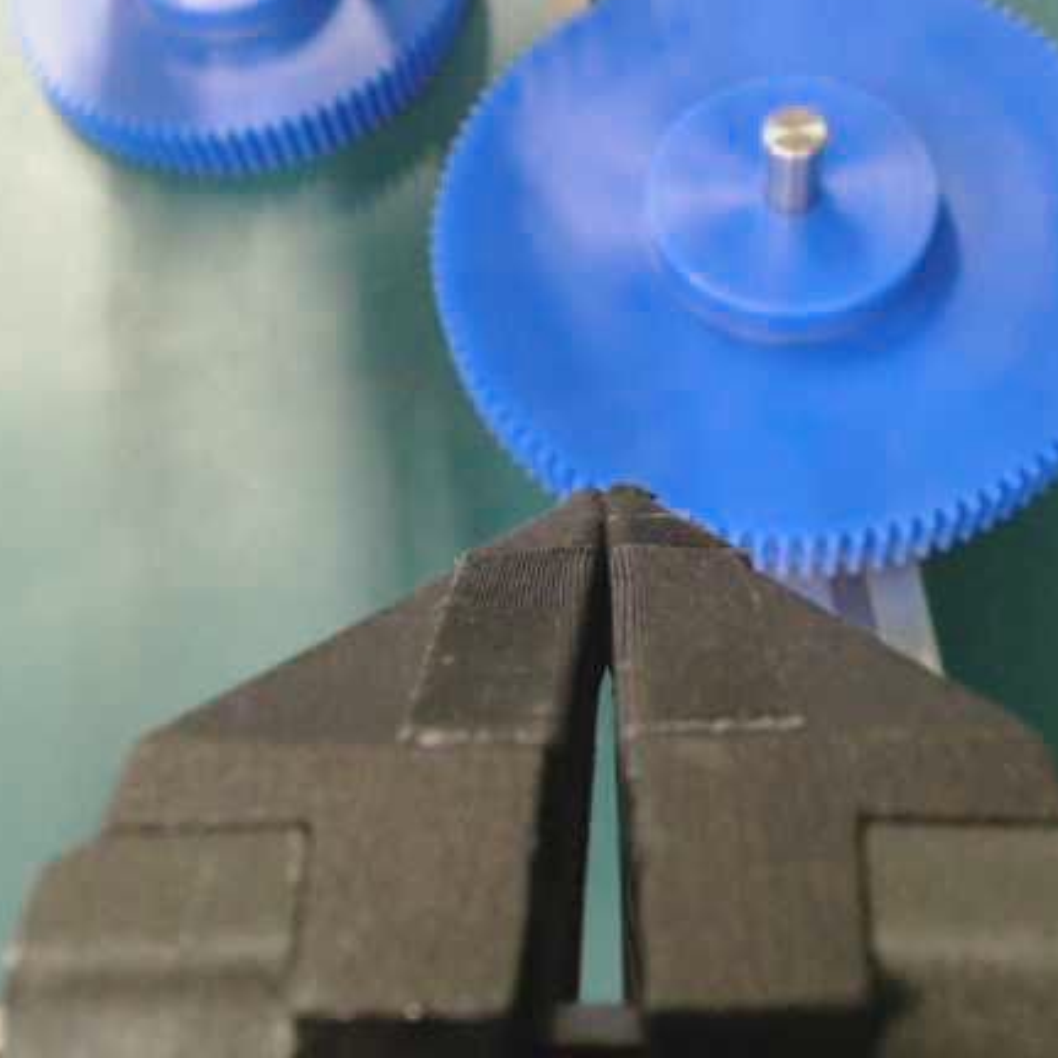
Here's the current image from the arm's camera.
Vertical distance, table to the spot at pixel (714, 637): 24.0 centimeters
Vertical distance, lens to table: 33.3 centimeters
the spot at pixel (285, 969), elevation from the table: 26.5 centimeters
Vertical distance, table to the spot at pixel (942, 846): 25.9 centimeters
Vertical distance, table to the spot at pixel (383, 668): 24.6 centimeters
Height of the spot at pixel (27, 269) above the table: 0.0 centimeters
